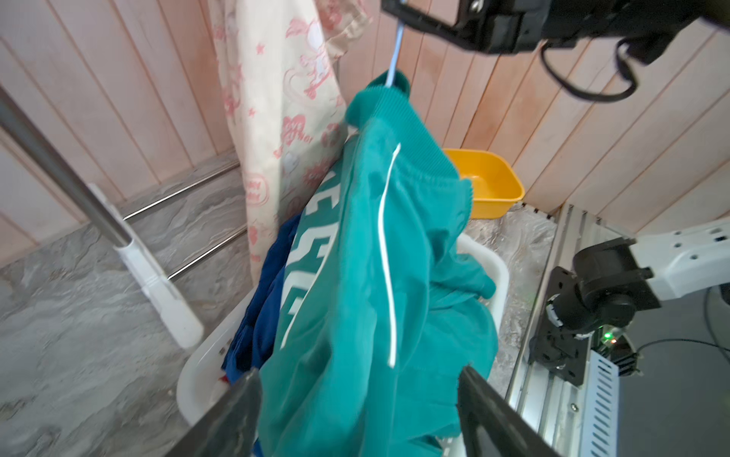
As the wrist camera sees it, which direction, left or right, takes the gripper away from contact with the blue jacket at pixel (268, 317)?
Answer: right
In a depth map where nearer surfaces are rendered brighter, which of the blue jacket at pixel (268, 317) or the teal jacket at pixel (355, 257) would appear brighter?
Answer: the teal jacket
